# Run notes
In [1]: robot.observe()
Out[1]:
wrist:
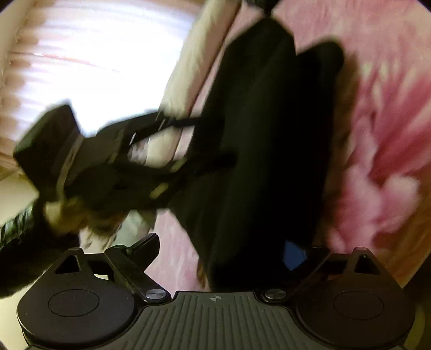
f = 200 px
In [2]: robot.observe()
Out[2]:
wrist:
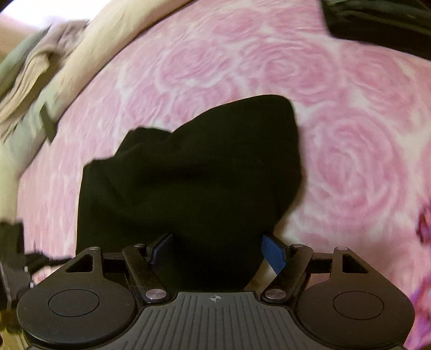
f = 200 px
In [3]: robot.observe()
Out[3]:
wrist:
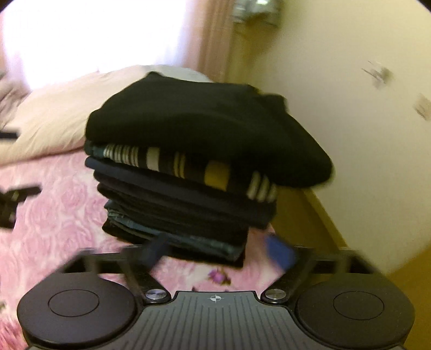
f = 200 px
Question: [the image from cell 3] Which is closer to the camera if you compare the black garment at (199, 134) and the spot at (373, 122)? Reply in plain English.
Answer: It's the black garment at (199, 134).

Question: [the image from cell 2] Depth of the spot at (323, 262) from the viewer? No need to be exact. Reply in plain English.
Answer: 8 cm.

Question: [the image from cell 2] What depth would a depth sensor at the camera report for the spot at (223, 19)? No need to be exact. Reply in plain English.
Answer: About 29 cm from the camera.

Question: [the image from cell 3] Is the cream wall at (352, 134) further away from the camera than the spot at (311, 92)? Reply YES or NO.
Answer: NO.

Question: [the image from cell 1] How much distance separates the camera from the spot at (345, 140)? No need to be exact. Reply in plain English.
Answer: I'd estimate 14 cm.

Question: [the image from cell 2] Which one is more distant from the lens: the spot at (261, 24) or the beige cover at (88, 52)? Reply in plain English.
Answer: The beige cover at (88, 52) is more distant.

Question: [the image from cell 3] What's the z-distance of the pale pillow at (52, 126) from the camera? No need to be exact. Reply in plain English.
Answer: The depth is 56 cm.

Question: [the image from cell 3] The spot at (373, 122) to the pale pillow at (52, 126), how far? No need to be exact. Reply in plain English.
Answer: 145 cm or so.

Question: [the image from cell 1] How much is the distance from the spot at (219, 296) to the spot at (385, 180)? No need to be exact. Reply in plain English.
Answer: Just about 13 cm.

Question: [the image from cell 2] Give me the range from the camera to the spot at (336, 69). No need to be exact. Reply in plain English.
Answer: Around 17 cm.

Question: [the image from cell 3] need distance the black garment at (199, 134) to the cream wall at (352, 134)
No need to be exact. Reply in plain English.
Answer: 104 cm

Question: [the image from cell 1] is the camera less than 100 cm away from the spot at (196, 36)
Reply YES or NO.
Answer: YES.

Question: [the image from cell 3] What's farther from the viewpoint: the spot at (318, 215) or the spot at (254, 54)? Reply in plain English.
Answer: The spot at (254, 54) is the farther one.

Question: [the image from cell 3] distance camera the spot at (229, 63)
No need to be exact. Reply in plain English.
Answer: Roughly 141 cm.

